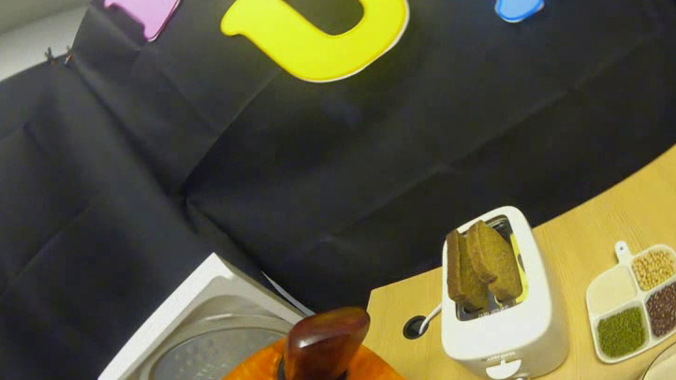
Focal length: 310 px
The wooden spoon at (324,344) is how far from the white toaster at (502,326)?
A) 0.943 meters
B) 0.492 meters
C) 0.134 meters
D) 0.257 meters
D

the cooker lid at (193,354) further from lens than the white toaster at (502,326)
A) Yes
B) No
B

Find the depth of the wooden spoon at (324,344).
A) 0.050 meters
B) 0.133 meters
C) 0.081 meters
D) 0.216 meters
C

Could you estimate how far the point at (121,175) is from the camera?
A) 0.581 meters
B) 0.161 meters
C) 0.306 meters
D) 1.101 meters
A

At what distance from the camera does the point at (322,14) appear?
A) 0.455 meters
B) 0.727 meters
A

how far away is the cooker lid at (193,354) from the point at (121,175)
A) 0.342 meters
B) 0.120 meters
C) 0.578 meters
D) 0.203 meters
C

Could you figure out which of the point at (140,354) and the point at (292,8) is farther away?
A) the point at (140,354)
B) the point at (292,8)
B

